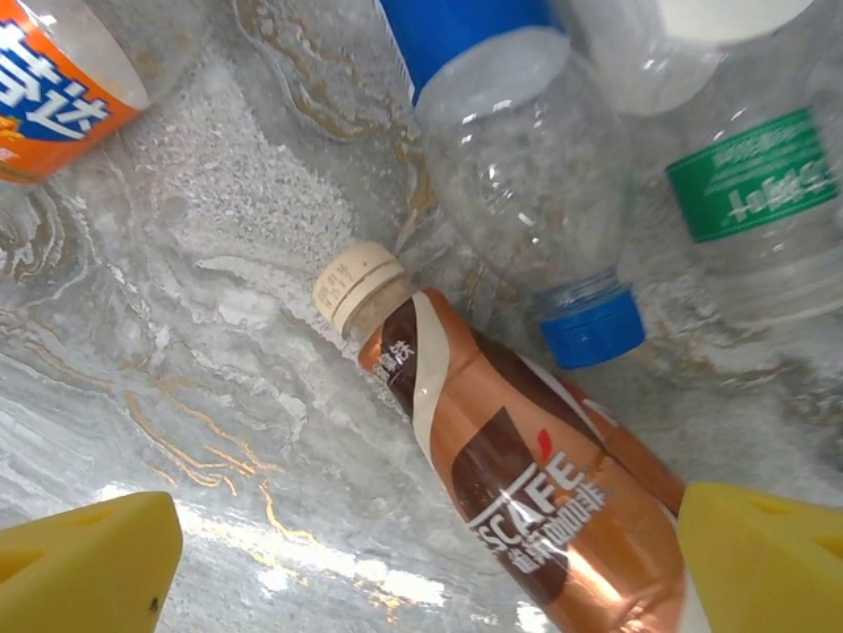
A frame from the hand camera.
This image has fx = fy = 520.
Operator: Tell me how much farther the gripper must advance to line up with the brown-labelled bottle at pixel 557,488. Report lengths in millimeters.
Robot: Counting only the direction the gripper points, the brown-labelled bottle at pixel 557,488 is ahead of the jaw tips by 37 millimeters.
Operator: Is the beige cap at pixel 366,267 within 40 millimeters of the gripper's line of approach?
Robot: yep
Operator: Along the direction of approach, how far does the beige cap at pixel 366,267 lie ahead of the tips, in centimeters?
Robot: The beige cap at pixel 366,267 lies ahead of the gripper tips, along the gripper axis, by 9.1 centimeters.
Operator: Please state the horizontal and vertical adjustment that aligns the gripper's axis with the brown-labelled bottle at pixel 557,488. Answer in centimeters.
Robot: The alignment correction needed for the brown-labelled bottle at pixel 557,488 in the gripper's own frame is 3.6 centimeters to the right and 3.0 centimeters down.
